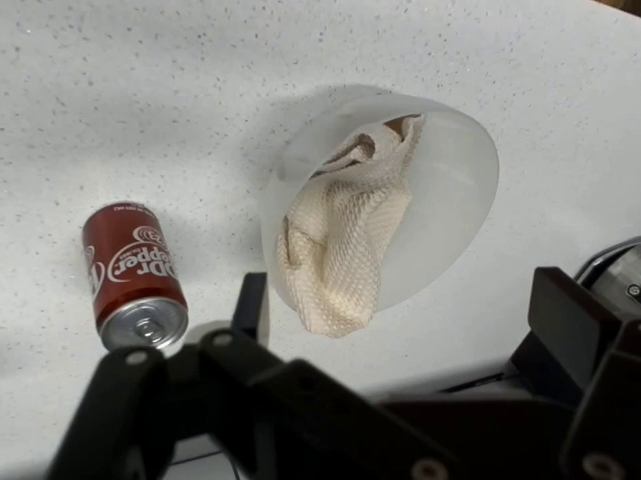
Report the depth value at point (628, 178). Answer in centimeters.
66.8 cm
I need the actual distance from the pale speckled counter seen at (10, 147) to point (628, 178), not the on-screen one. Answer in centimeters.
71.3 cm
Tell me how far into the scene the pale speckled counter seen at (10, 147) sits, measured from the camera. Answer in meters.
0.303 m
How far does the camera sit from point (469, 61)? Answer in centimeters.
42.1 cm
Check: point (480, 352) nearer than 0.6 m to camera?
no
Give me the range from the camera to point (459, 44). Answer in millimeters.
405 mm
